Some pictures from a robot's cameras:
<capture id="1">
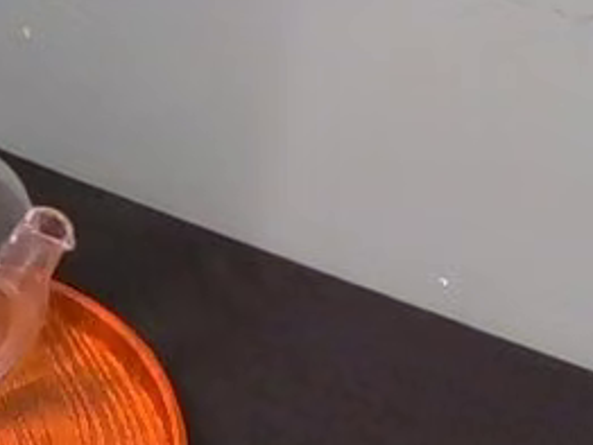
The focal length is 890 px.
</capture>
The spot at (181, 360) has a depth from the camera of 37.6 cm.
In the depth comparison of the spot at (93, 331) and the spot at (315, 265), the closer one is the spot at (93, 331).
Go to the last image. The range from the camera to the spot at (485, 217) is 39.8 cm.
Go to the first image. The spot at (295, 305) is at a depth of 42.6 cm.
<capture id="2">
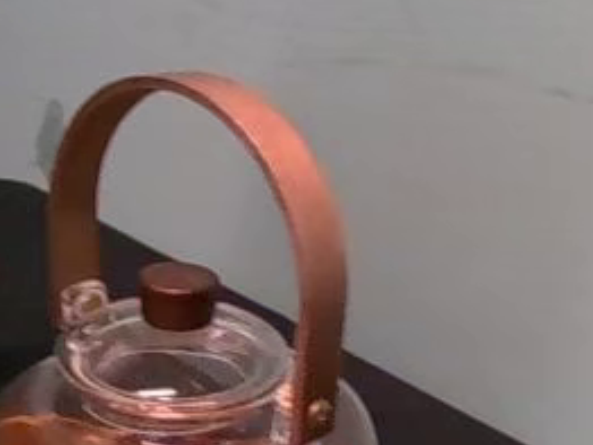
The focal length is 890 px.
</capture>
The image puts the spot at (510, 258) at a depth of 45.7 cm.
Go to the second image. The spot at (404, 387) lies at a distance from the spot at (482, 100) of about 17.2 cm.
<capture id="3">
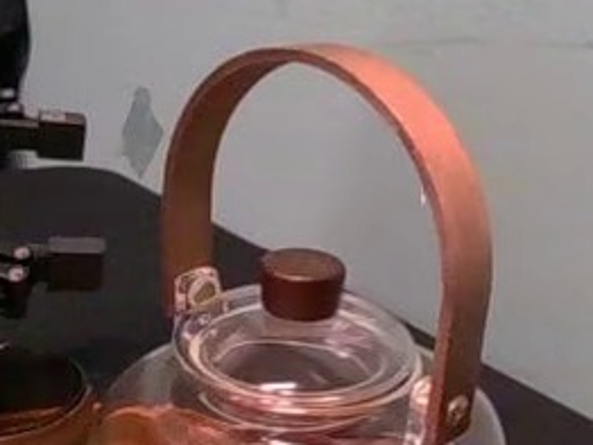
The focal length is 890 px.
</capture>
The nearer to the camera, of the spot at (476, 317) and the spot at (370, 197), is the spot at (476, 317).
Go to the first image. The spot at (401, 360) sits 38.3 cm from the camera.
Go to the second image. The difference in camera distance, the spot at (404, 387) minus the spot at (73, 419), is 22.3 cm.
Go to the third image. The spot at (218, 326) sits 29.5 cm from the camera.
